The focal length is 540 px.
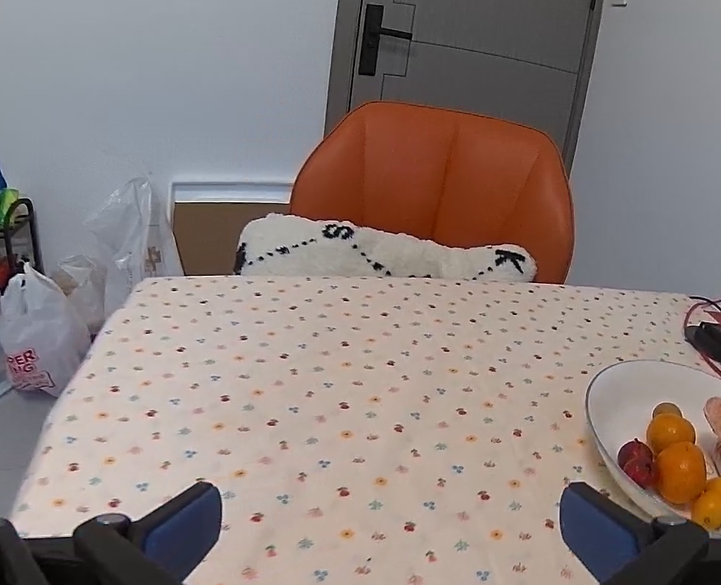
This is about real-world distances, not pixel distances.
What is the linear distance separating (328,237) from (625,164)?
1.15m

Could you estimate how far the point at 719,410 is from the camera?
340mm

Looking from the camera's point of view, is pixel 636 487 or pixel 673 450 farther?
pixel 673 450

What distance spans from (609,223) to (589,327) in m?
1.23

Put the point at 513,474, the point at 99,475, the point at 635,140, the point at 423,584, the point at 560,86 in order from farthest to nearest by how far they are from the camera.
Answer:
the point at 560,86
the point at 635,140
the point at 513,474
the point at 99,475
the point at 423,584

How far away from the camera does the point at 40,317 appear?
4.253 feet

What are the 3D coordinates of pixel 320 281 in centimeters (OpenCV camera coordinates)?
(-4.3, -1.2, 58.3)

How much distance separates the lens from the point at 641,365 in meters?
0.41

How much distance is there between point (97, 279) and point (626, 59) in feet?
5.93

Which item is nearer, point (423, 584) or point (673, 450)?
point (423, 584)

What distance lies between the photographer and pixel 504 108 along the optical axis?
1.75 metres

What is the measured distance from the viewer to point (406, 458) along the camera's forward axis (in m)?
0.35

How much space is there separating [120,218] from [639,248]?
1.53 m

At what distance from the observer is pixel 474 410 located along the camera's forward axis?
1.318 feet

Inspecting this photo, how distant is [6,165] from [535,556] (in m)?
1.94

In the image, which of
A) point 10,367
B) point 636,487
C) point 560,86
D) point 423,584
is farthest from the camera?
point 560,86

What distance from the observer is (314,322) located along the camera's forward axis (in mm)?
503

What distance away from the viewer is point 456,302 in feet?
1.87

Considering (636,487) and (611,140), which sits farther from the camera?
(611,140)

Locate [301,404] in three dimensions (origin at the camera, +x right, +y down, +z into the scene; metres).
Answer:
(-0.043, 0.081, 0.390)

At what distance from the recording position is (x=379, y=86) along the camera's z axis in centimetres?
166.2

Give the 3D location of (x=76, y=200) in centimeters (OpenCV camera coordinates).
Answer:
(-96.9, -33.8, 166.4)

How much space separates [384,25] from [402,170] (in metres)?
0.91
